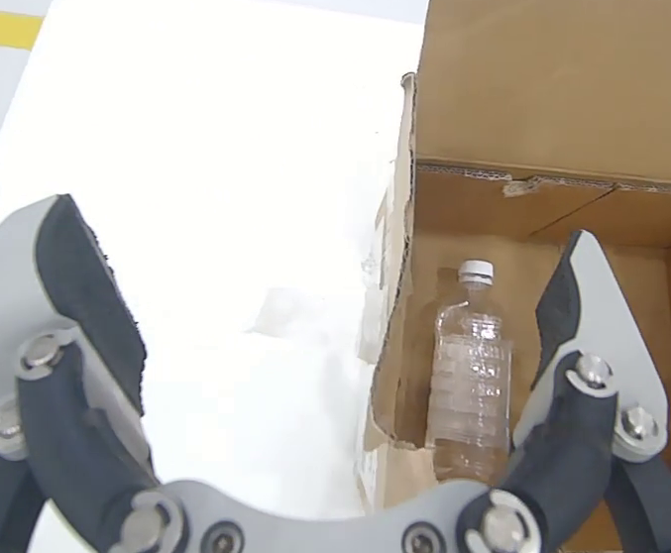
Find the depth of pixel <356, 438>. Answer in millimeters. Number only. 443
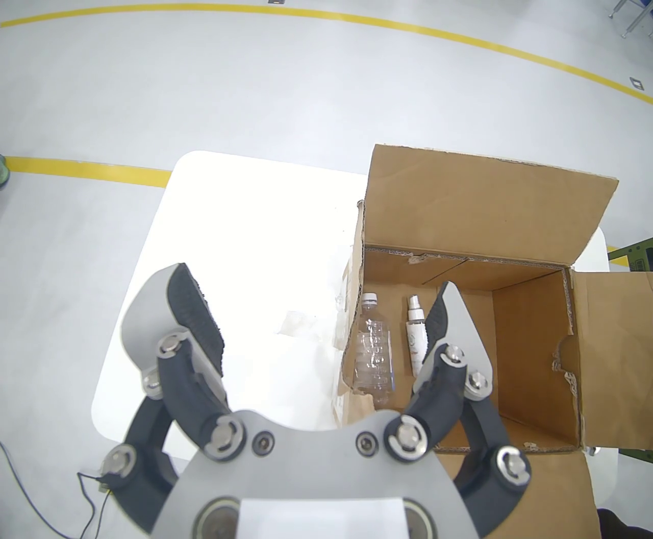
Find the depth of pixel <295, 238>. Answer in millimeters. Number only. 492
